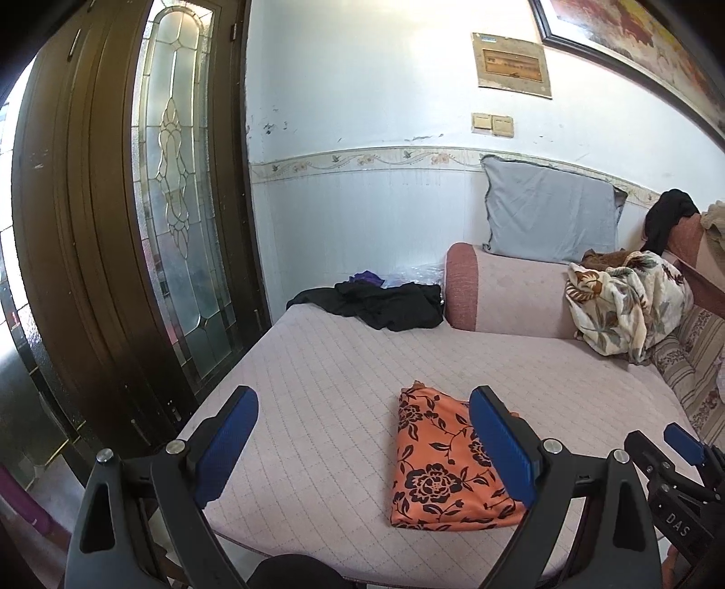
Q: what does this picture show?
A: it shows gripper arms with blue pads in front of a big pale padded seat or bed with cloths and pillows on it, next to dark doors with decorative glass.
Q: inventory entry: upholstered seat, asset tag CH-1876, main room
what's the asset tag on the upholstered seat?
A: the asset tag is CH-1876.
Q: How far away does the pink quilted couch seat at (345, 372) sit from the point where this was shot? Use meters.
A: about 0.673 m
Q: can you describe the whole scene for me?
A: a wide, pale pinkish padded surface with a quilted pattern sits against a light wall, with an orange cloth with dark flowers lying on it and dark clothes, a bolster and a grey pillow toward the back. tall dark-framed doors with patterned glass stand on the left, and a framed picture hangs at the upper right. black gripper arms with blue pads reach in from the bottom.
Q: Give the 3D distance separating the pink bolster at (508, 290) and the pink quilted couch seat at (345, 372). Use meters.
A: about 0.581 m
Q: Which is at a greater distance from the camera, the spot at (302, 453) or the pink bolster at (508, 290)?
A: the pink bolster at (508, 290)
